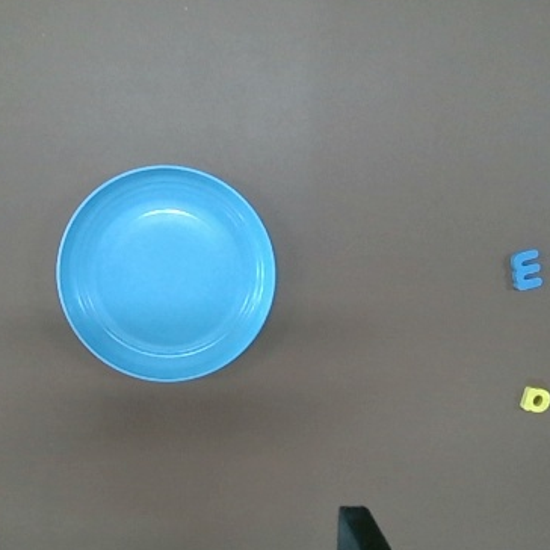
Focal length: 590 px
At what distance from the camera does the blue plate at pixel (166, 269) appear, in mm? 547 mm
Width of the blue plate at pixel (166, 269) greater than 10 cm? Yes
